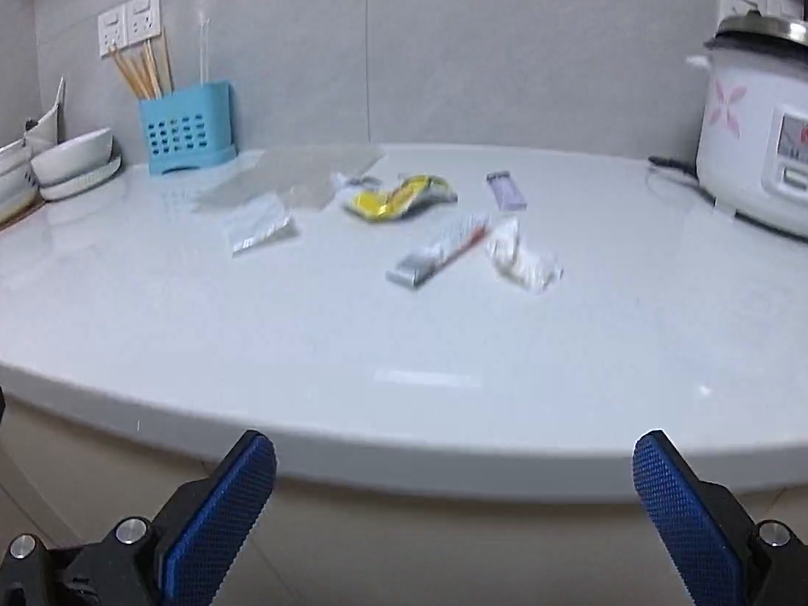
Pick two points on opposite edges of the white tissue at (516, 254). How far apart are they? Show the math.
Actual size ≈ 5.3 cm
Edges: (493, 230), (547, 287)
Apparent size = √((547 - 493)² + (287 - 230)²) = 79 px
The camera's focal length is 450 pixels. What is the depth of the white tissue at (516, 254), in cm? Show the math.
Distance = focal length × actual size / apparent size = 450 × 5.3 / 79 = 30.2 cm
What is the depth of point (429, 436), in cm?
19.4
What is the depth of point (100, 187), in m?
0.588
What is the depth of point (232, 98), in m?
0.611
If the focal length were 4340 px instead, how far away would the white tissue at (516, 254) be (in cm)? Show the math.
Distance = focal length × actual size / apparent size = 4340 × 5.3 / 79 = 291.2 cm
